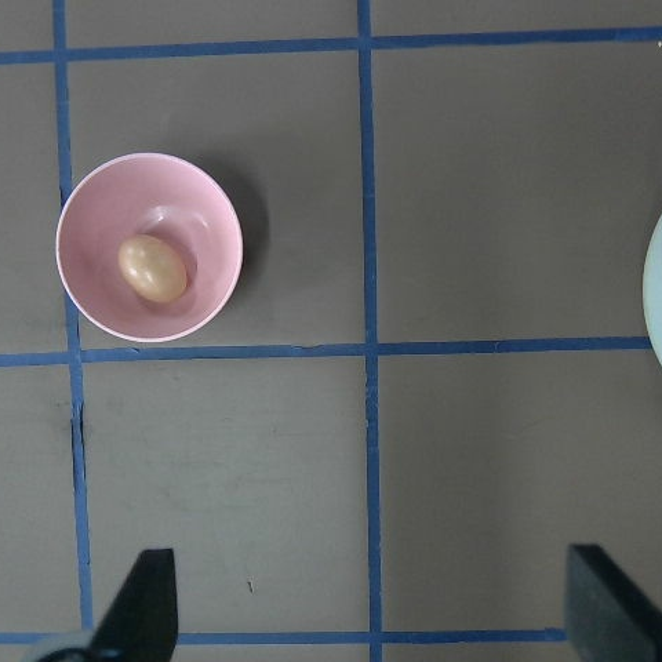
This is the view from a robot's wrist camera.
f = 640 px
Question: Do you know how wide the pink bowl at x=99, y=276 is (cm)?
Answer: 13.4 cm

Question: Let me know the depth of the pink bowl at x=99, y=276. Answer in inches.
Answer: 19.4 in

